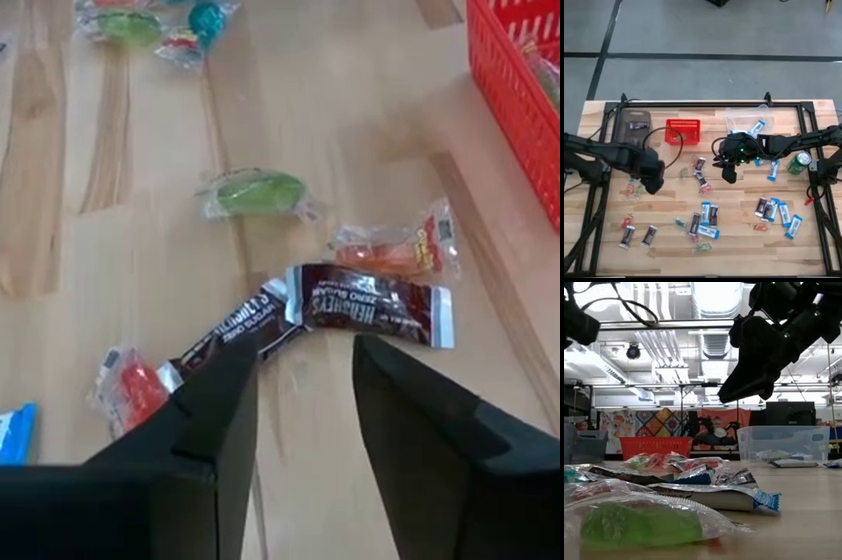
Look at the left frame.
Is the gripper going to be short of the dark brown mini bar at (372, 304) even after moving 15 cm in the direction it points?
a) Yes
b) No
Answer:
b) No
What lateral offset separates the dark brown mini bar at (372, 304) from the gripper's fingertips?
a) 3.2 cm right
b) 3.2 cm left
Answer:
a) 3.2 cm right
